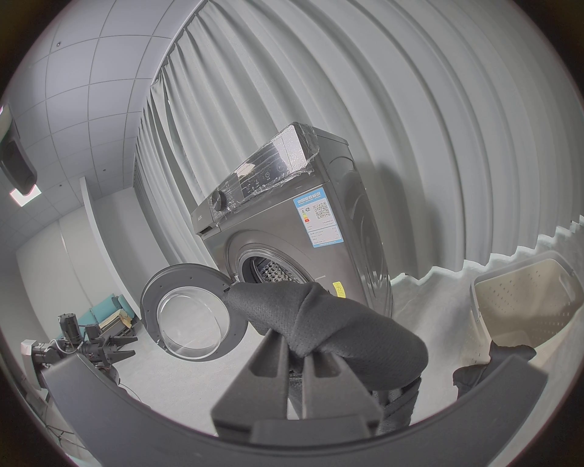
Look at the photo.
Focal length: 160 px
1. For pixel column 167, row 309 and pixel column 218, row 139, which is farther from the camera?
pixel column 218, row 139
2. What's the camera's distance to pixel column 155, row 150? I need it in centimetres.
138.0
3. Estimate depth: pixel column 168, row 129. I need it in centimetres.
117.1
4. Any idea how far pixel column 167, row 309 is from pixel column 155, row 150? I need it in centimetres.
195.3
